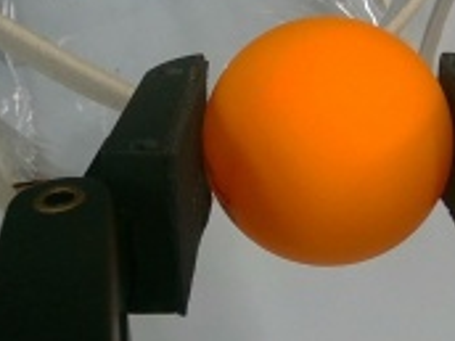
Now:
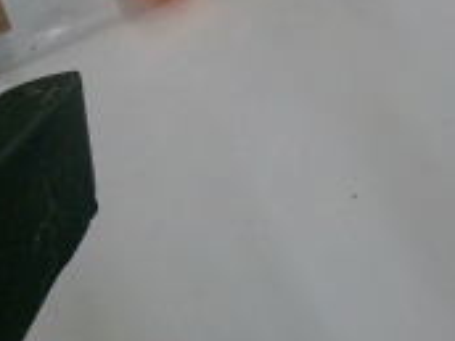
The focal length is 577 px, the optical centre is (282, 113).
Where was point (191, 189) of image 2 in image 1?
out of view
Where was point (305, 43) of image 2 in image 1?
hidden
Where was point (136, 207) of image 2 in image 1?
out of view
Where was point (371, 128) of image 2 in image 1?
out of view
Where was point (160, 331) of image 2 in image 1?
out of view
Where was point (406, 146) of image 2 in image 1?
out of view
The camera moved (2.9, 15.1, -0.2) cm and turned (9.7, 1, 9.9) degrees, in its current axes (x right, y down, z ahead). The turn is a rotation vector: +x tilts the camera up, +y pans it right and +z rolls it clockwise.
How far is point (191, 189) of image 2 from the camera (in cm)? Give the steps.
Same point in image 1: out of view, so can't triangulate
Depth by eye ≈ 26.0 cm
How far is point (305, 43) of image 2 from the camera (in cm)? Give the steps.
Same point in image 1: hidden, so can't triangulate
Depth by eye ≈ 29.6 cm
